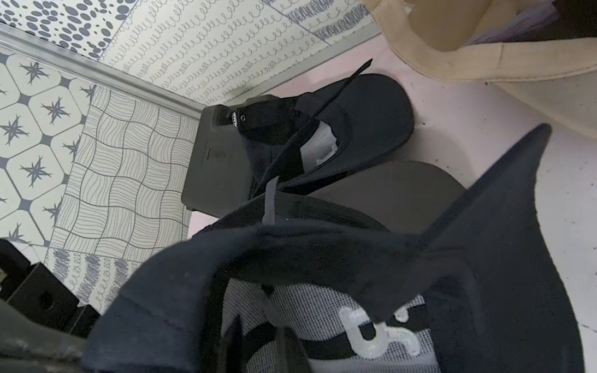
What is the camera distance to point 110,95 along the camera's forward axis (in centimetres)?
72.3

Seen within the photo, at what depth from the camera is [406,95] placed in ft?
1.436

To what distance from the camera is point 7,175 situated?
58.9 centimetres

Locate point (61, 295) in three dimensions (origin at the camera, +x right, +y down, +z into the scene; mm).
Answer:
(-112, 48, 165)

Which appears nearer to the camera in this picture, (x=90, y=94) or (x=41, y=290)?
(x=41, y=290)

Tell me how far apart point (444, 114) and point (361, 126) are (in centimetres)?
8.9

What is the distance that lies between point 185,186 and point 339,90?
1.185ft

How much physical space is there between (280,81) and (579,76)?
18.08 inches

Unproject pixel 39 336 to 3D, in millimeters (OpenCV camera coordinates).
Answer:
(-73, 39, 99)

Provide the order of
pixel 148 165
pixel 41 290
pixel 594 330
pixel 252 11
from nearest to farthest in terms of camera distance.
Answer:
pixel 41 290 → pixel 594 330 → pixel 252 11 → pixel 148 165

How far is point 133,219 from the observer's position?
0.736 meters

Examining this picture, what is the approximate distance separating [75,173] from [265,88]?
1.329 feet

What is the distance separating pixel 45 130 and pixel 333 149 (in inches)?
21.74

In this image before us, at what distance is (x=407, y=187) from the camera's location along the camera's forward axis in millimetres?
366

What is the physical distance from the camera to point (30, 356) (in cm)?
9.5

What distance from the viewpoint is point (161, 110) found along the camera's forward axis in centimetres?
80.1

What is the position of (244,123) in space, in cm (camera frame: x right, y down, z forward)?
(-7.7, -8.4, 50.4)

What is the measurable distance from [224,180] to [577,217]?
425mm

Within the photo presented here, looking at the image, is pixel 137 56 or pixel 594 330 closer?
pixel 594 330

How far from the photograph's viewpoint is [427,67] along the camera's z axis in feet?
1.140

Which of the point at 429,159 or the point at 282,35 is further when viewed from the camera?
the point at 282,35

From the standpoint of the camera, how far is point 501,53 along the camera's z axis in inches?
11.82

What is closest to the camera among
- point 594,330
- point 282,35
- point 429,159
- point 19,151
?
point 594,330
